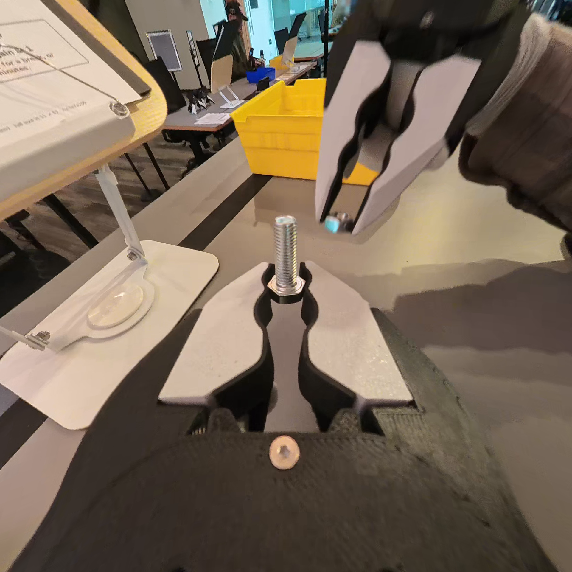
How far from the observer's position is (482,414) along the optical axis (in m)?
0.182

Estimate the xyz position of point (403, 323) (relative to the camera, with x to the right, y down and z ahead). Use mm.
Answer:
(116, 38, 237)

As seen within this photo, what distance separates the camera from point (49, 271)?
3.894ft

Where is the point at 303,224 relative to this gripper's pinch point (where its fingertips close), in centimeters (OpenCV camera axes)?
(2.5, -8.0, 21.3)

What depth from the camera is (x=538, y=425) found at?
0.572 ft

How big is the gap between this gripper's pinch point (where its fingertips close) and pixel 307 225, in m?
0.228

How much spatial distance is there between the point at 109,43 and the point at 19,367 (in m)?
0.333

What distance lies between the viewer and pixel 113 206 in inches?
10.07

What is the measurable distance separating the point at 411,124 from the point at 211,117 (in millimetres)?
2541

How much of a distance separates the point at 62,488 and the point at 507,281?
35.0 centimetres

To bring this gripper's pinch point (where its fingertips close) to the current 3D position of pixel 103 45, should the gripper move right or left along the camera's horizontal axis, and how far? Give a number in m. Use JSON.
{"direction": "left", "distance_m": 0.166}

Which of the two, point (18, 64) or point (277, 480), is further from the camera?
point (18, 64)

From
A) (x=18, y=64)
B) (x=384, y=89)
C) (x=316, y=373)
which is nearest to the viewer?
(x=316, y=373)

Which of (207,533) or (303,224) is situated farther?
(303,224)

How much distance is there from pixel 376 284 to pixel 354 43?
20.2cm

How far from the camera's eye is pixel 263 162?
44.1 centimetres

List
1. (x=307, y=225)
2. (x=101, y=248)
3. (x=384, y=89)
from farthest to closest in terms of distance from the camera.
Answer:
(x=101, y=248) > (x=307, y=225) > (x=384, y=89)

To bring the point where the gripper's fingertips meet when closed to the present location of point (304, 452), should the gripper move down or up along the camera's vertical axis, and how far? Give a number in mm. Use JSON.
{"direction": "down", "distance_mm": 45}

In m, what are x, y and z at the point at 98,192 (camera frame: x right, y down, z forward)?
(-2.420, -1.207, 3.102)

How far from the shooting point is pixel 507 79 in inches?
6.63

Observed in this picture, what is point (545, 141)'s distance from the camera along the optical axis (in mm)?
188

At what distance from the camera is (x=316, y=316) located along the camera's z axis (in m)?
0.089

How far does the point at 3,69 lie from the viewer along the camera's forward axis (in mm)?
169

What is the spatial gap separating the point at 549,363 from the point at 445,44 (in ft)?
0.805

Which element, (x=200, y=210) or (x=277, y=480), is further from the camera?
(x=200, y=210)

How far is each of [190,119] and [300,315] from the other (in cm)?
256.2

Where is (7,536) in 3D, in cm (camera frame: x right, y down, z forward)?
(-19.7, 17.7, 17.0)
